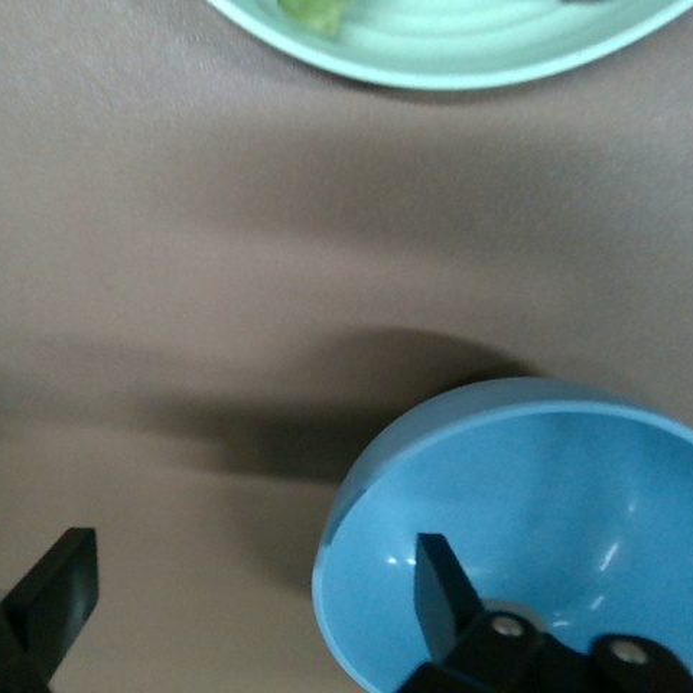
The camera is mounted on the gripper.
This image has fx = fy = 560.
Suppose the image is cut down the middle and the two halves trade places. Would the part of the blue bowl at [583, 508] then sit in the right-hand half?
A) yes B) no

B) no

Suppose a robot drags the blue bowl at [583, 508] a little to the left. Relative to the image, is that toward the centre or away from the centre?
A) away from the centre B) toward the centre

B) toward the centre

